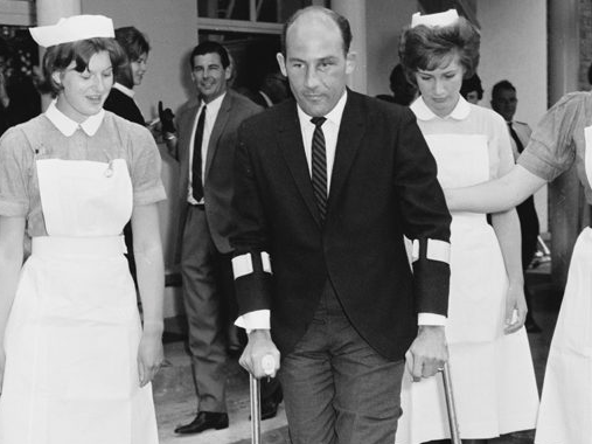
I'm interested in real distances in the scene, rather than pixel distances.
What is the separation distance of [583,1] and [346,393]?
13.1 metres

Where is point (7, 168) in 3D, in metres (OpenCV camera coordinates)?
(-0.94, -0.17, 4.37)

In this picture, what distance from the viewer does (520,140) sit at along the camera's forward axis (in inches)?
364

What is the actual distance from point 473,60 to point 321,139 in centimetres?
141

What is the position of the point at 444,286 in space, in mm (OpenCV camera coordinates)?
(422, 185, 3791)

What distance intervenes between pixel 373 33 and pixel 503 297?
274 inches

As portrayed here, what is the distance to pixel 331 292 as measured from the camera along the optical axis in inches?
149

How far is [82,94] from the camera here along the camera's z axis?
4407 millimetres

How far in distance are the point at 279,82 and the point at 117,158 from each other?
5.07 m

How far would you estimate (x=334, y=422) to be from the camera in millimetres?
3950

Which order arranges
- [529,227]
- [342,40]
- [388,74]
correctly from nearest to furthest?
[342,40] < [529,227] < [388,74]

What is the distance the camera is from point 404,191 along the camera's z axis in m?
3.77

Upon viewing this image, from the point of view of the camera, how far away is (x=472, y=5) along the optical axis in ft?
46.7

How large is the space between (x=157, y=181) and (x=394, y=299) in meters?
1.13

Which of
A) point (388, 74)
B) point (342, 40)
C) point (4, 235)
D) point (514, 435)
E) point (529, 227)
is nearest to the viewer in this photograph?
point (342, 40)

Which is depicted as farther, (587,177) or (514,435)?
(514,435)

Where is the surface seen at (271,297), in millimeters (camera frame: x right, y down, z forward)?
(-71, 219, 3892)

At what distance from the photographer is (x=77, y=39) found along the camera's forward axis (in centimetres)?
443

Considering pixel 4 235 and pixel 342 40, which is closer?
pixel 342 40

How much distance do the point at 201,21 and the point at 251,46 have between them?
0.70 meters

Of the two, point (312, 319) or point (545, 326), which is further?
point (545, 326)

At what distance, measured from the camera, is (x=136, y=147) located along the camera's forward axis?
14.8 feet

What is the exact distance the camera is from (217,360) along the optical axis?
7015 mm
